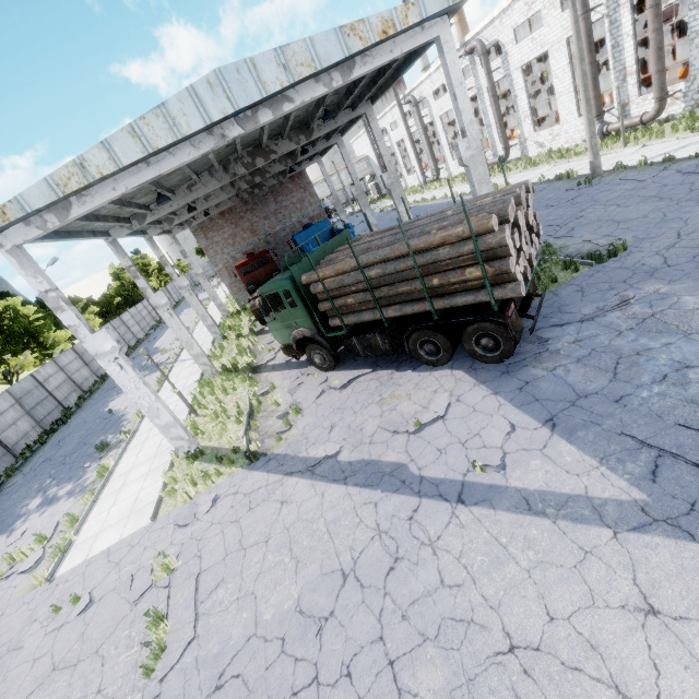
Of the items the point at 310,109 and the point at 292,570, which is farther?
the point at 310,109

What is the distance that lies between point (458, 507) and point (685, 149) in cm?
2040

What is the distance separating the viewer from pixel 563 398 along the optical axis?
6.99 metres

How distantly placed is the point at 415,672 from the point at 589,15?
33.1 meters

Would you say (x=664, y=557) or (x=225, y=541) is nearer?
(x=664, y=557)

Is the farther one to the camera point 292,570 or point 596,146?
point 596,146

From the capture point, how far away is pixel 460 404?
26.7 ft

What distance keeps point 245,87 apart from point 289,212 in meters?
21.5

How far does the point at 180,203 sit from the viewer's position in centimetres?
1554

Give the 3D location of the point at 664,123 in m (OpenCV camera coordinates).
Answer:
(19.00, -13.60, 21.08)

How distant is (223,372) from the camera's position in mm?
17062

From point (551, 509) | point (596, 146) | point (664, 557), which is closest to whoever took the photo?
point (664, 557)

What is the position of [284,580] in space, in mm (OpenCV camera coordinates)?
(-1169, 4154, 6285)

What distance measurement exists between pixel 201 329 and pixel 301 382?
73.0 feet

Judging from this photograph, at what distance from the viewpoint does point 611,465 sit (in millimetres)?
5457

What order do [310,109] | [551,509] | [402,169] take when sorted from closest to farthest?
[551,509]
[310,109]
[402,169]

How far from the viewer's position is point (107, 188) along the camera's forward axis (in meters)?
9.03

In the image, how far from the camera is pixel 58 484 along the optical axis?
15062 mm

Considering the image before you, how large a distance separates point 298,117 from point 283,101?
223 inches

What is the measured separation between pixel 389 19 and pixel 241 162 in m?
8.77

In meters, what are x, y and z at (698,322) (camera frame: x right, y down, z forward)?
(7.07, -0.54, 7.09)

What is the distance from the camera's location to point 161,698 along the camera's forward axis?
18.0ft

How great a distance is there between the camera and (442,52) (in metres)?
10.1
